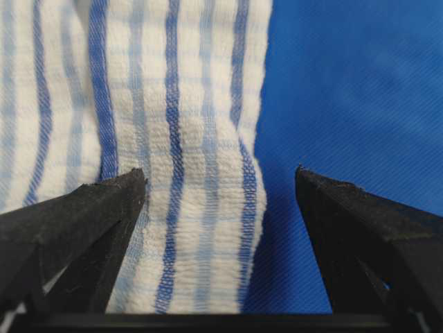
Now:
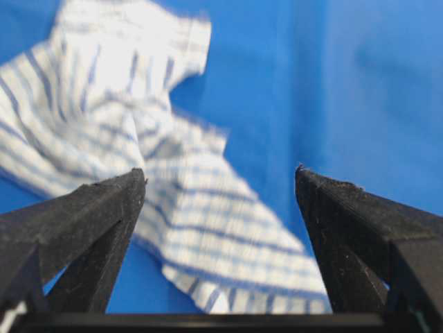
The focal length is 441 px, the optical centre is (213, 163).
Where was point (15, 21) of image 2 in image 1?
out of view
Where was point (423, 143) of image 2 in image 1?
out of view
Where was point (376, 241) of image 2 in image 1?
on the gripper
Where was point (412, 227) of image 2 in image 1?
on the gripper
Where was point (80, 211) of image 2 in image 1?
on the gripper
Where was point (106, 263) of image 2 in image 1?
on the gripper
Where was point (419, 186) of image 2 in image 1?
out of view
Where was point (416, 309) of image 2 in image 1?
on the gripper
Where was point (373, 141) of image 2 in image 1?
out of view
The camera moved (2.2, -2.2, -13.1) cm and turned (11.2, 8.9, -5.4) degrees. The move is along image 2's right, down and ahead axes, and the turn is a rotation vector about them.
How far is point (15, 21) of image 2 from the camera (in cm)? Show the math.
Same point in image 1: out of view, so can't triangulate
Estimated depth ≈ 33.3 cm
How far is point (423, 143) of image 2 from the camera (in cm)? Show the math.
Same point in image 1: out of view, so can't triangulate
Estimated depth ≈ 35.8 cm
